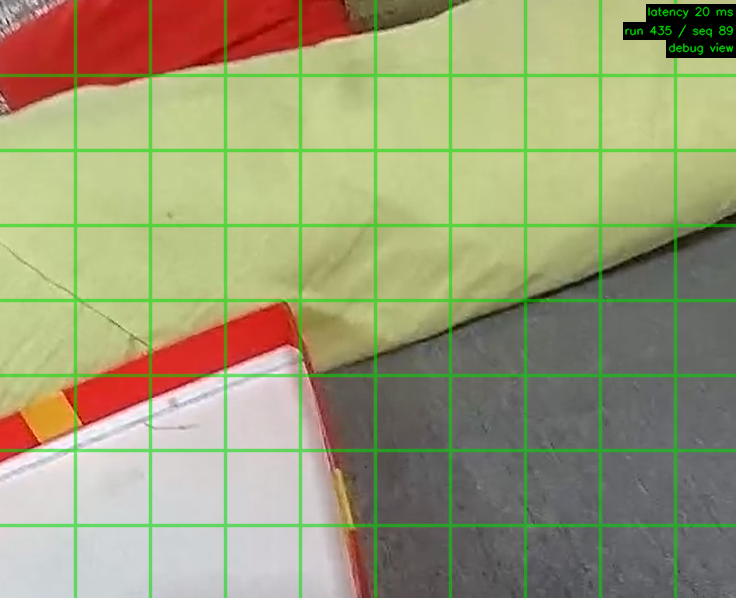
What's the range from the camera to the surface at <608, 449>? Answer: 227mm
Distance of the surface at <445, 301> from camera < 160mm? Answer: no
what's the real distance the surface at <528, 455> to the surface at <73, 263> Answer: 205mm
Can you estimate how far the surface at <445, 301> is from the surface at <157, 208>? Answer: 129mm
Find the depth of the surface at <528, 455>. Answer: 234mm
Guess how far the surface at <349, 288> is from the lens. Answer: 300mm
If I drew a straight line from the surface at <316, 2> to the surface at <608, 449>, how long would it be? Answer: 656mm
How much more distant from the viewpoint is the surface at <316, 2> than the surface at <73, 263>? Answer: 455mm
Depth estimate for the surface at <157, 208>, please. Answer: 294mm
